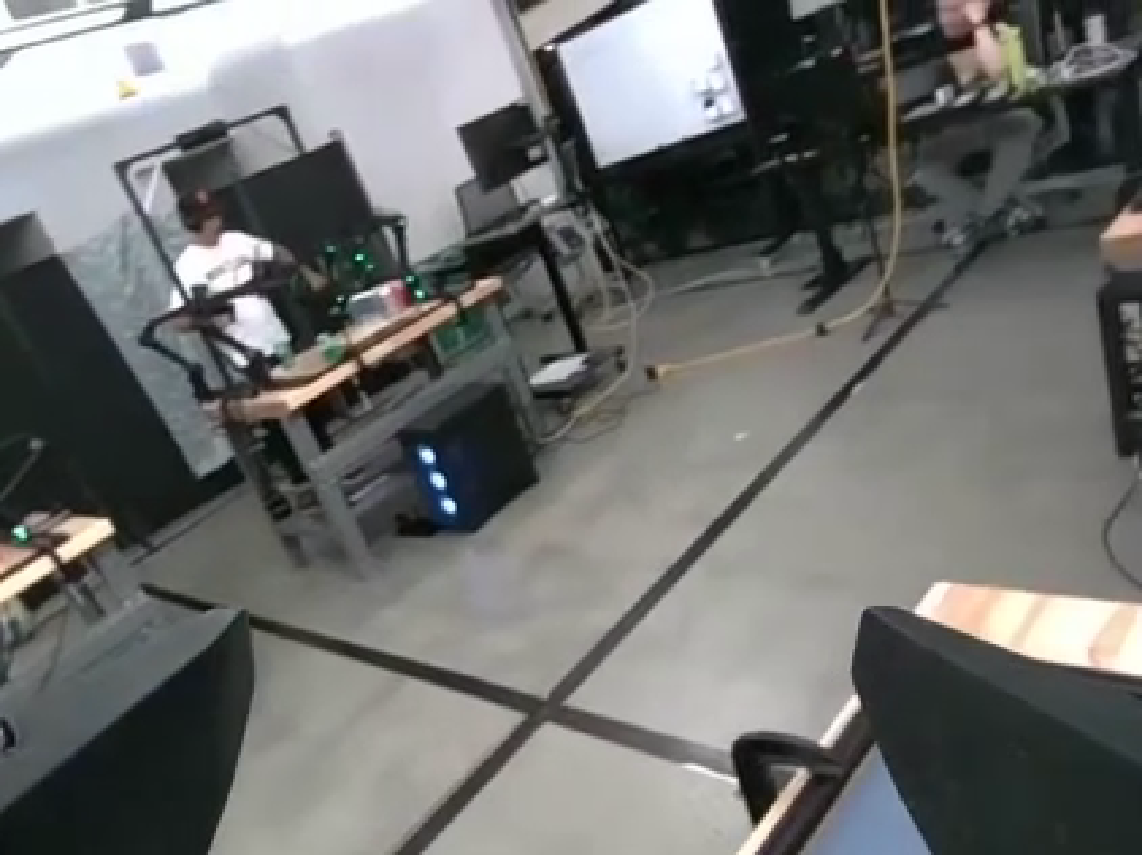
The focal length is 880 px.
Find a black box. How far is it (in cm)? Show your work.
Position in the image: (469, 455)
Edges: (447, 402), (492, 516)
Span in pixels = sqrt((492 - 447)^2 + (516 - 402)^2) = 123 px
Real span: about 51.0 cm
Depth = focal length * real span / span in pixels = 880 * 51.0 / 123 = 364.9 cm
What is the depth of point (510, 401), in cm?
370.4
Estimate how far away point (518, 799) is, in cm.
213.9
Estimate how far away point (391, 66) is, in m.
5.250
